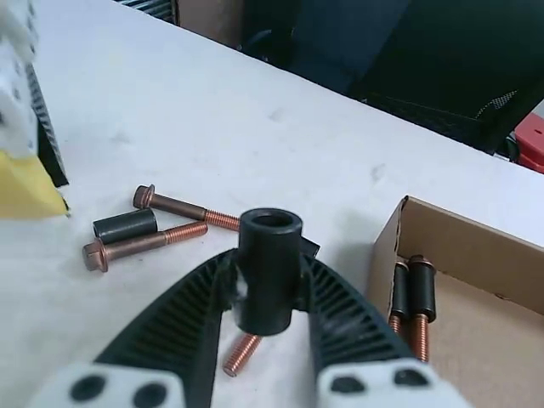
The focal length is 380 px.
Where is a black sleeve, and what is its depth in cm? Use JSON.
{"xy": [270, 246], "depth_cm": 11.6}
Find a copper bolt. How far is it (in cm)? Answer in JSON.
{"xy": [242, 354], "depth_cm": 20.1}
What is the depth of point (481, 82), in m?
0.619
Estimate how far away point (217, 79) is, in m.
0.397
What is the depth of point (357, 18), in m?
0.520
